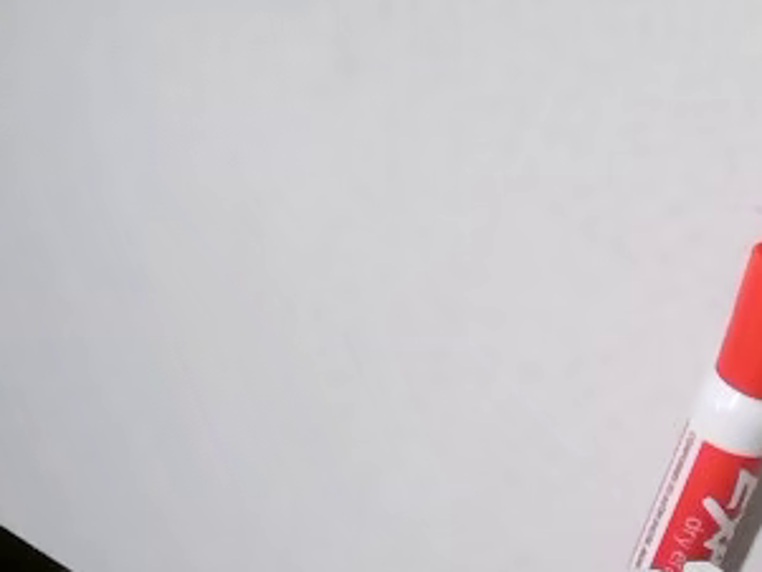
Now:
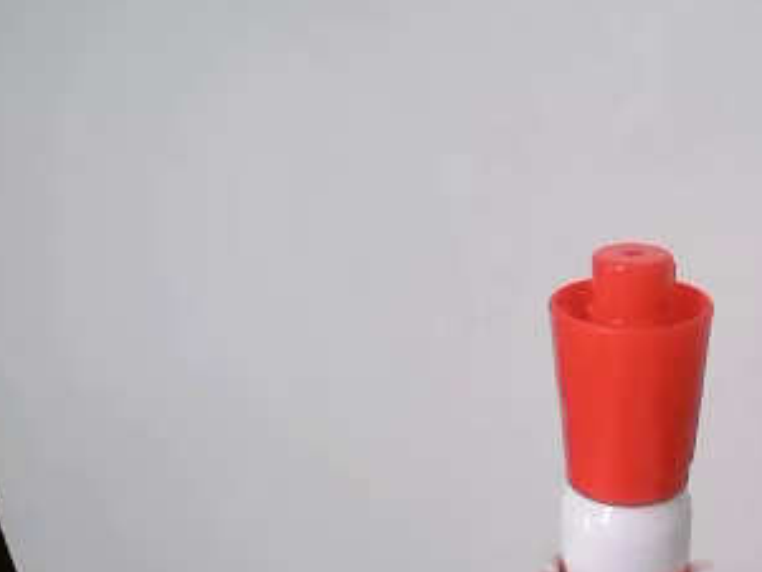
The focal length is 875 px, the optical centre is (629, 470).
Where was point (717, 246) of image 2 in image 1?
out of view
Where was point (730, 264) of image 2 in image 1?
out of view
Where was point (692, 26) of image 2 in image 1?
out of view
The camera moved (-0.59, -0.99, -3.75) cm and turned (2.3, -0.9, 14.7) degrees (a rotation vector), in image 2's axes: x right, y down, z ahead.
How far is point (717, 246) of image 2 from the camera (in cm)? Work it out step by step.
Same point in image 1: out of view, so can't triangulate
Depth by eye: about 19.7 cm
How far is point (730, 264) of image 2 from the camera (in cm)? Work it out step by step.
Same point in image 1: out of view, so can't triangulate
Depth by eye: about 19.7 cm
